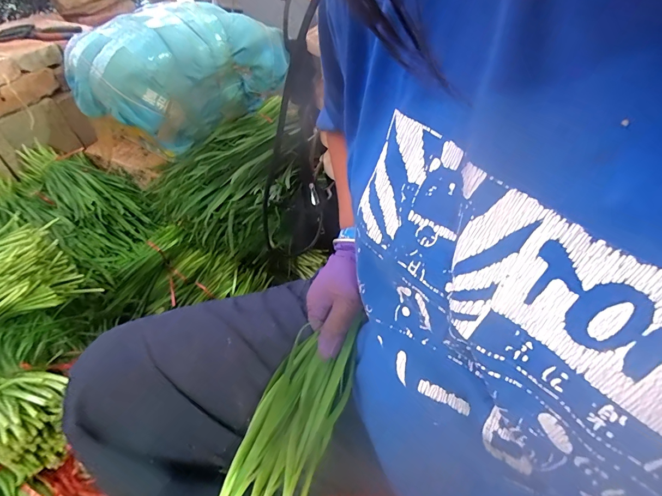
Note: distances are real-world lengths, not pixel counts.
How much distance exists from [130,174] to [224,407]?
84.1cm

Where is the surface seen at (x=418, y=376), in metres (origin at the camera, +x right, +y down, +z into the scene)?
(0.057, 0.084, 0.248)

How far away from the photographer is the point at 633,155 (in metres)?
0.140

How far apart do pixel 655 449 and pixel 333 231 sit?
0.705m

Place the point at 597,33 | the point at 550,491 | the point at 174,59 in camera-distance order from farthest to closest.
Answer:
the point at 174,59 → the point at 550,491 → the point at 597,33

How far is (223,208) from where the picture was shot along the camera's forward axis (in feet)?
2.408

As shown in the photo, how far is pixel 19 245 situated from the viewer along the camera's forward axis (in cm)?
64.7

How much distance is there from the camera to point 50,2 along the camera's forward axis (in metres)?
1.144

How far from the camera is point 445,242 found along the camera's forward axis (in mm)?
199

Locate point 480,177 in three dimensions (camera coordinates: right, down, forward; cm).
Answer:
(6.8, -3.2, 16.8)

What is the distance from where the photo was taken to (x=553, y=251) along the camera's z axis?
0.164 m

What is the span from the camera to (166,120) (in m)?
0.829

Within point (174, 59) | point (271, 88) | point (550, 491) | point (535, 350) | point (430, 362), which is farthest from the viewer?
point (271, 88)

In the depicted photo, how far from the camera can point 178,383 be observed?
1.193ft

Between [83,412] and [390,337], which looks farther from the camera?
[83,412]

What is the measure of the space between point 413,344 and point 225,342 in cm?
20.5

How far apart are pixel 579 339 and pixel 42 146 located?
1.251 m

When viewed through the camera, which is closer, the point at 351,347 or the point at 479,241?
the point at 479,241

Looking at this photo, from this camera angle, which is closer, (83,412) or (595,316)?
(595,316)

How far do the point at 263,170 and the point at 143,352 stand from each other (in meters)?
0.506

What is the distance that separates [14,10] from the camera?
115.3 cm

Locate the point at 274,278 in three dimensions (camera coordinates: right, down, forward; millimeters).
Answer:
(-133, 69, 858)

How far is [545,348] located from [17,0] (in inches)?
68.74
